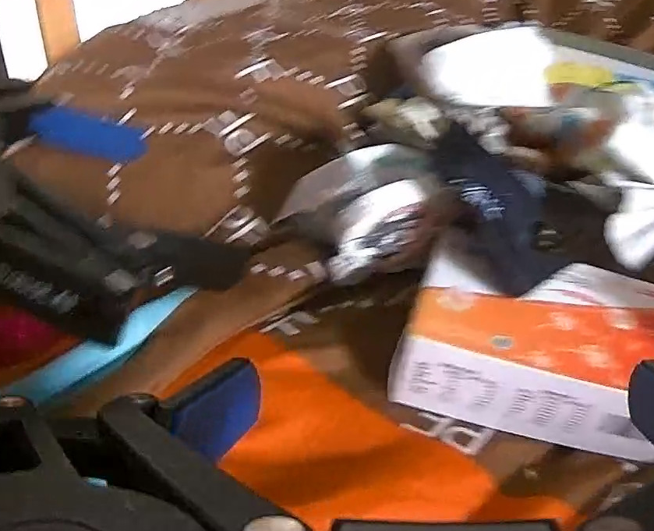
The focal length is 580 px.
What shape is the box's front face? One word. Rectangular
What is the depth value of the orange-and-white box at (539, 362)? The camera is 21 cm from the orange-and-white box at (539, 362).
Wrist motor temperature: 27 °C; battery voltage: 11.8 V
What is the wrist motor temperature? 27 °C
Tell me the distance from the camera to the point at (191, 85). Around 35 cm.
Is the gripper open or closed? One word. Open
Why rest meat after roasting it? To keep it juicy
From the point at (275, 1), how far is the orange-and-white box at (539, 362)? 48 cm or so.
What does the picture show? A blurry view of a black gripper with blue pads over a patterned brown cloth, with a box, crumpled wrappers and other clutter on it.
